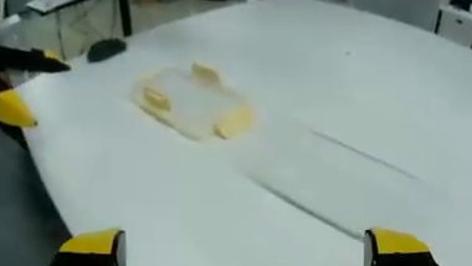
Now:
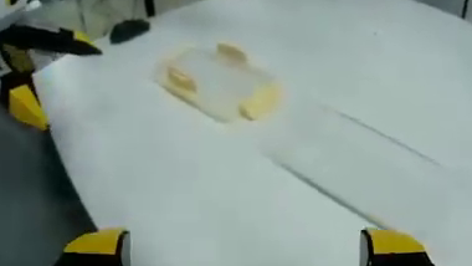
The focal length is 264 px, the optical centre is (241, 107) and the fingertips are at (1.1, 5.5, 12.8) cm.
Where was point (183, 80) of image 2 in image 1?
[158, 99]
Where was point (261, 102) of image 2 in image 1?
[235, 121]
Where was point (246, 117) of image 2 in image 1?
[220, 136]
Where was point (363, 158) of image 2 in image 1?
[340, 175]
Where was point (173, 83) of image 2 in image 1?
[148, 103]
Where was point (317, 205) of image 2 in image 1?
[298, 222]
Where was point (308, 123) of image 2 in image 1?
[282, 142]
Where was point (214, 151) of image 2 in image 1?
[189, 168]
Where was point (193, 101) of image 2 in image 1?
[167, 120]
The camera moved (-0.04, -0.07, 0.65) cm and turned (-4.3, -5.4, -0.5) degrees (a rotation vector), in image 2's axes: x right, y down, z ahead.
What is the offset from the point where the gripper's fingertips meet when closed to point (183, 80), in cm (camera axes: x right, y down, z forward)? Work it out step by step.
In image 1: (158, 99)
Lens distortion: small
Without the rotation = (158, 99) rotated by (4.3, 5.4, 0.5) degrees = (184, 79)
Parallax in x = 184 - 183 = 1 px, too small to triangulate
Depth: about 32.6 cm
Right of the camera: about -7.4 cm
Down from the camera: about -3.4 cm
From the fingertips = (right, down, depth) - fingertips = (-7.4, -3.4, 32.6) - (1.1, 5.5, 12.8) = (-8.5, -8.9, 19.8) cm
Between the fingers? no
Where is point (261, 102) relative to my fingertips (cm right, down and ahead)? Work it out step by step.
In image 1: (235, 121)
Lens distortion: small
Without the rotation = (235, 121) rotated by (4.3, 5.4, 0.5) degrees = (260, 101)
Parallax in x = 260 - 261 = -1 px, too small to triangulate
Depth: about 32.3 cm
Right of the camera = (x - centre x) * depth / focal length = (261 - 241) * 32.3 / 264 = 2.4 cm
Down from the camera = (y - centre y) * depth / focal length = (102 - 107) * 32.3 / 264 = -0.6 cm
From the fingertips = (right, down, depth) - fingertips = (2.4, -0.6, 32.3) - (1.1, 5.5, 12.8) = (1.3, -6.1, 19.5) cm
Between the fingers? no
